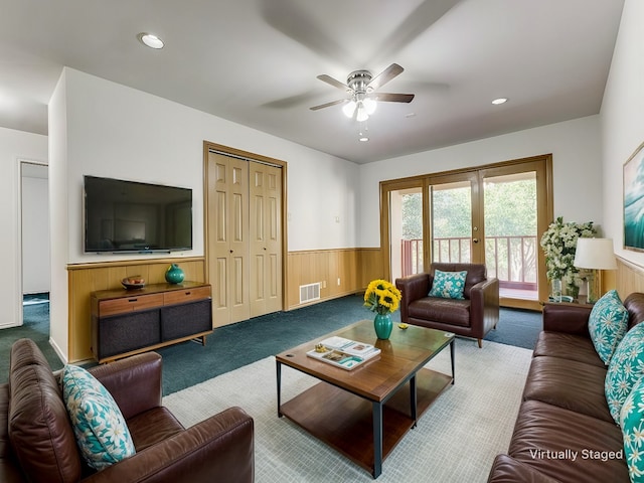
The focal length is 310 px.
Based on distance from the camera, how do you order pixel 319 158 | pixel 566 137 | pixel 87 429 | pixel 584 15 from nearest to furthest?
pixel 87 429, pixel 584 15, pixel 566 137, pixel 319 158

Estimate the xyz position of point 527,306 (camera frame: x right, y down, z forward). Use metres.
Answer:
(3.08, 0.97, 4.58)

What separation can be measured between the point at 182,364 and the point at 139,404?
4.89 ft

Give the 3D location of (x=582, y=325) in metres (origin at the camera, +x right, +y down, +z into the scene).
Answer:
(1.92, 0.62, 2.26)

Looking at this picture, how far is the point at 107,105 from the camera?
2992 millimetres

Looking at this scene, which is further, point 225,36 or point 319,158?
point 319,158

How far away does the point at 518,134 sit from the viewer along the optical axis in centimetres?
454

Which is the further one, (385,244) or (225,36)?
(385,244)

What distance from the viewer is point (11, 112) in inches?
142

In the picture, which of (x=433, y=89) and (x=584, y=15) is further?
(x=433, y=89)

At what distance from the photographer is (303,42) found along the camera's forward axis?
244cm

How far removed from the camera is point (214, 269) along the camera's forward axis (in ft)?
12.8

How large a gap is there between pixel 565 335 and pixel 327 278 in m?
3.74

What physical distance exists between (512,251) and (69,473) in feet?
18.1

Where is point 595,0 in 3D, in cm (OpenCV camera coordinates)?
(182, -160, 204)

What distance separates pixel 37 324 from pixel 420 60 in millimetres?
5717

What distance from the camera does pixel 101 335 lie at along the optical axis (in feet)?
8.50

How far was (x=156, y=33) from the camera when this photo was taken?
2.33 meters

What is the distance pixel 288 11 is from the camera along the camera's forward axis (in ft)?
6.96

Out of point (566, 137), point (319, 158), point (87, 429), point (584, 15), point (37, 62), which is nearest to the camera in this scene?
point (87, 429)

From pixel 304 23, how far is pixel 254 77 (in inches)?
35.3

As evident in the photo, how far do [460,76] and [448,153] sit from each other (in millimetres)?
2373

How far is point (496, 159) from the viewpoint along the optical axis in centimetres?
473
